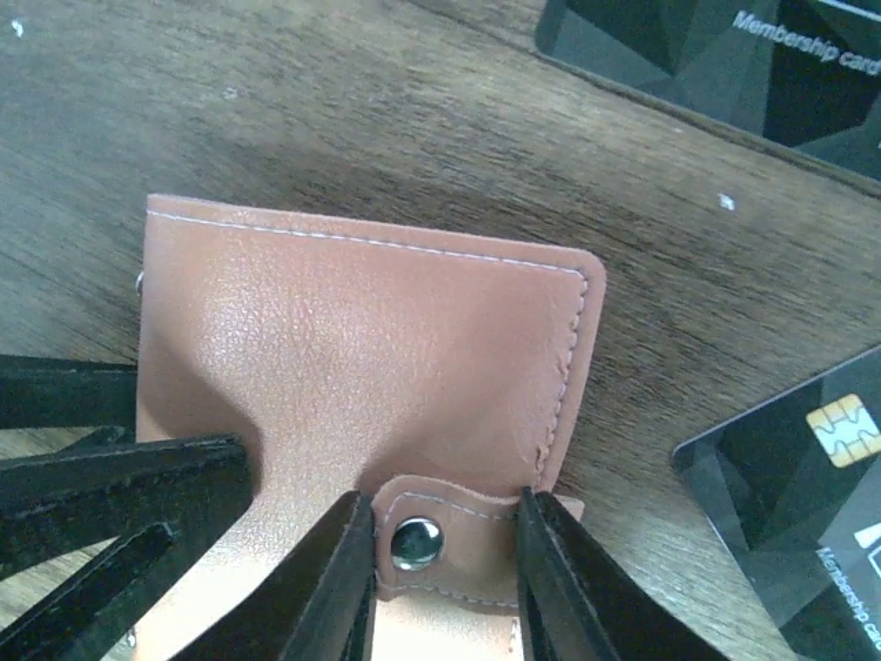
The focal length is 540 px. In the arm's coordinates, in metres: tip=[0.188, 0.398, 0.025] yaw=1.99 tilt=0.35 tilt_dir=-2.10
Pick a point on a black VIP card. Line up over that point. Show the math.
Black VIP card: at (785, 478)
Where the gripper would land: (446, 524)
Error right in the picture ≈ 0.058 m
Error up in the picture ≈ 0.009 m
Picture right, in the arm's axes = (cos(yaw), sin(yaw)) = (cos(1.99), sin(1.99)) = (-0.407, 0.913)
Picture up, in the arm's axes = (-sin(yaw), cos(yaw)) = (-0.913, -0.407)
Move = error right * picture right + error up * picture up = 0.058 * (-0.407, 0.913) + 0.009 * (-0.913, -0.407) = (-0.032, 0.049) m
Target = tip + move = (0.188, 0.398) + (-0.032, 0.049) = (0.156, 0.447) m
Length of the move = sqrt((-0.032)^2 + 0.049^2) = 0.059 m
Already lined up (within 0.02 m)? 0.059 >= 0.02, so no
